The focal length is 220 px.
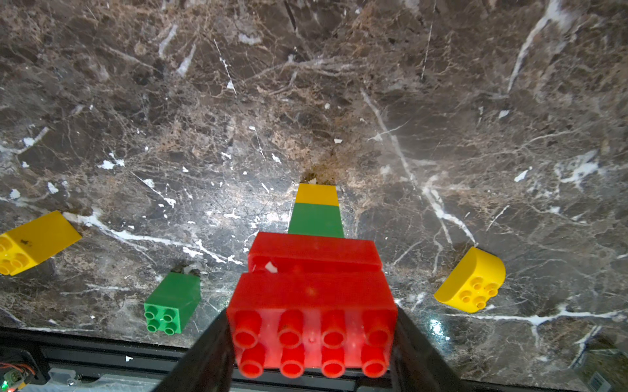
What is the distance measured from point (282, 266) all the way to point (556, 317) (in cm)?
32.5

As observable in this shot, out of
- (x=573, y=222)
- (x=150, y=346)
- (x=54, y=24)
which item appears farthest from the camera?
(x=150, y=346)

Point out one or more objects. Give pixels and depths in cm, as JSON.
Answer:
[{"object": "top red brick", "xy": [311, 291], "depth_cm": 8.6}]

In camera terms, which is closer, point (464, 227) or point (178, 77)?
point (178, 77)

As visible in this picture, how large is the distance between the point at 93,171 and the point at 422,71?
0.280m

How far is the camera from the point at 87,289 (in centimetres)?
24.4

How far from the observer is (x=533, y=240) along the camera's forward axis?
205 mm

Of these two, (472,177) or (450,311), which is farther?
(450,311)

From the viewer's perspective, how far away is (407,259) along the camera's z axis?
0.217m

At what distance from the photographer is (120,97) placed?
16.9cm

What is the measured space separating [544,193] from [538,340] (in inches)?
7.24

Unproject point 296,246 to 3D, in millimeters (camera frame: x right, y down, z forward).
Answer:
(-8, 24, 112)

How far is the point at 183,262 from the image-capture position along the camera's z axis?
0.743 feet

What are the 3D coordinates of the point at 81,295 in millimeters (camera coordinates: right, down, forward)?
(-262, 106, 248)

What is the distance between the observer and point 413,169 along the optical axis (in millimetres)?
184

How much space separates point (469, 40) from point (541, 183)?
129 mm

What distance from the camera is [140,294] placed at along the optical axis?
24.5 cm

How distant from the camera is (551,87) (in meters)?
0.159
